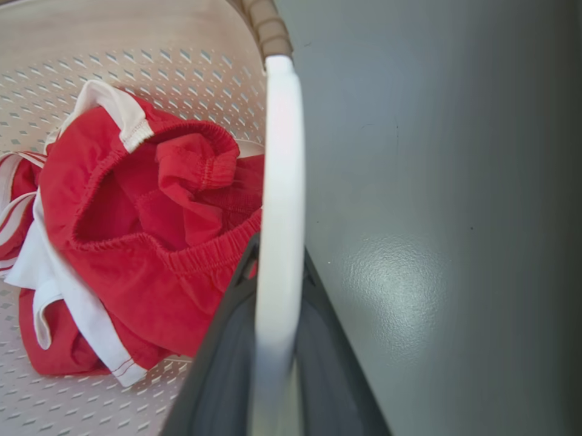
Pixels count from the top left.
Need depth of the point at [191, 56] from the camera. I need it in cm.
Approximately 14.9 centimeters.
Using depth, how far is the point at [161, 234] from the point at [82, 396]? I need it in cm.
Approximately 11.1 centimeters.
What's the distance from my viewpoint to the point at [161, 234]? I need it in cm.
Approximately 17.8 centimeters.
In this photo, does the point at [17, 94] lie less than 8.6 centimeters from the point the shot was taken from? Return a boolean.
False
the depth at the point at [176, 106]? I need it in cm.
Approximately 19.4 centimeters.
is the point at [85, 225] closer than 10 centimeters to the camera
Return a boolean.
False
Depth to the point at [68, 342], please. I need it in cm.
Approximately 18.1 centimeters.
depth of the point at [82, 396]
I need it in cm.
Approximately 16.7 centimeters.
